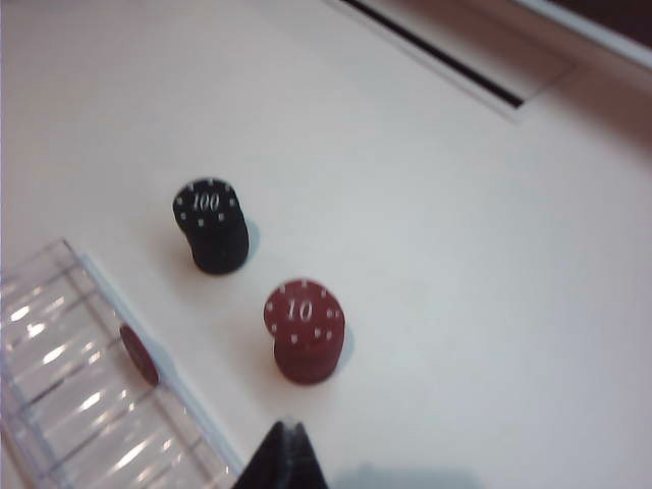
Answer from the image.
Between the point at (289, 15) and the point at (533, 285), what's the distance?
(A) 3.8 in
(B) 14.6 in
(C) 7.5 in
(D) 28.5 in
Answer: B
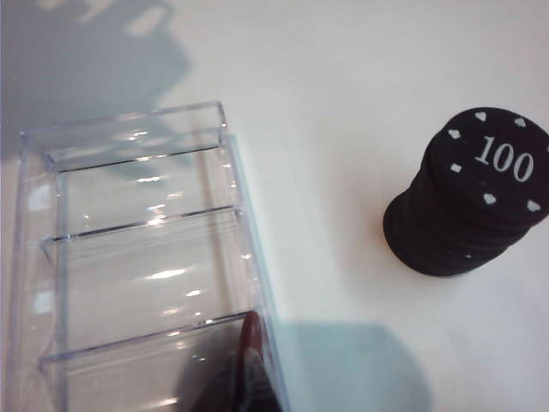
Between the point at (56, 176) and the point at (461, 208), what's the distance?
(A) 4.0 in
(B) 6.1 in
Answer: B
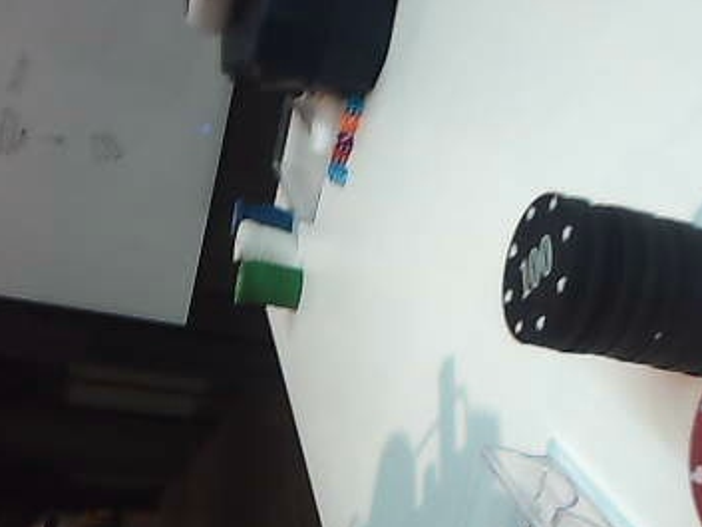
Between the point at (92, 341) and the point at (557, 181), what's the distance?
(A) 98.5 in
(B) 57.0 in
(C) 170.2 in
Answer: A
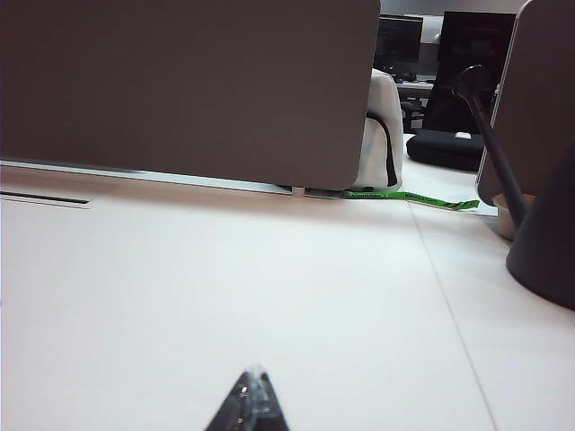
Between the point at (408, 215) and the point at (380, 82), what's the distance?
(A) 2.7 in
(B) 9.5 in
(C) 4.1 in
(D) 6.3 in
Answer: B
